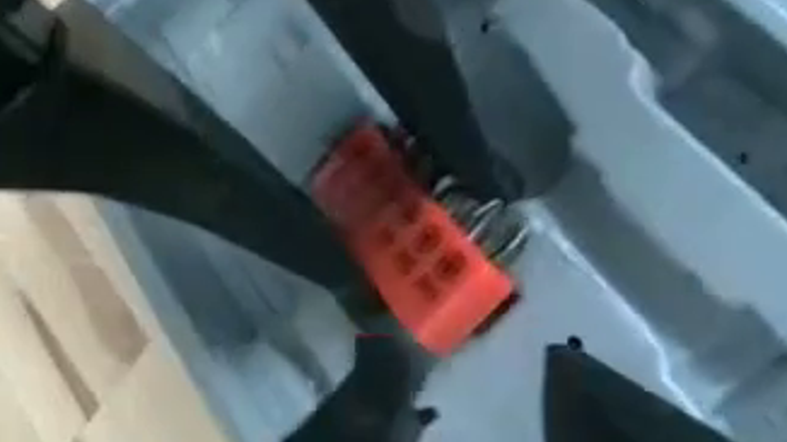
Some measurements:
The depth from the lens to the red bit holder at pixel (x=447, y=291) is thirteen centimetres.
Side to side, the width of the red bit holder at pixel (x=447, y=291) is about two centimetres.
